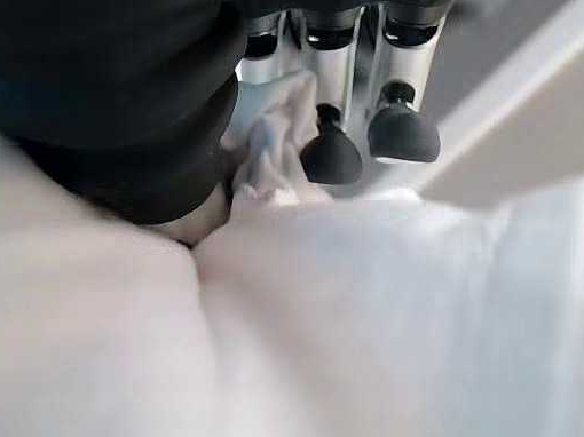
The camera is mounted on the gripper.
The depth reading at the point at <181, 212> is 74 mm.
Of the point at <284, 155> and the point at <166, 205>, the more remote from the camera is the point at <284, 155>.
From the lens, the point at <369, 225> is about 78 mm away.
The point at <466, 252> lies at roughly 72 mm from the camera.
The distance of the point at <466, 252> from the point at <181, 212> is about 57 mm.
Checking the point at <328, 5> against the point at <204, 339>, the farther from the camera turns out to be the point at <328, 5>.
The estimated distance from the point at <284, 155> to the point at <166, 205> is 58 mm.
